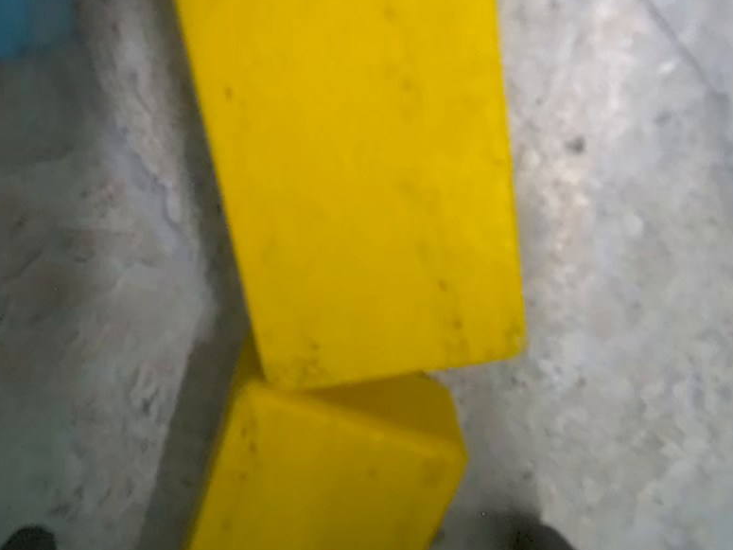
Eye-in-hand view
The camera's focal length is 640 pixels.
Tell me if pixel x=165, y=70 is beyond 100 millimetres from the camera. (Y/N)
N
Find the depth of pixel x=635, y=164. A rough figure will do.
82 millimetres, roughly.
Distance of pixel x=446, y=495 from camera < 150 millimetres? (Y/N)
Y
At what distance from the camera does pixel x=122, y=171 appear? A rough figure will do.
Roughly 78 millimetres from the viewpoint.
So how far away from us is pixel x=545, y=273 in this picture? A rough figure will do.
Approximately 88 millimetres.
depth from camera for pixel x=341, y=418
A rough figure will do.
Around 77 millimetres.
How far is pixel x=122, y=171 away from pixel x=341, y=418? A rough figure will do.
It's about 40 millimetres.
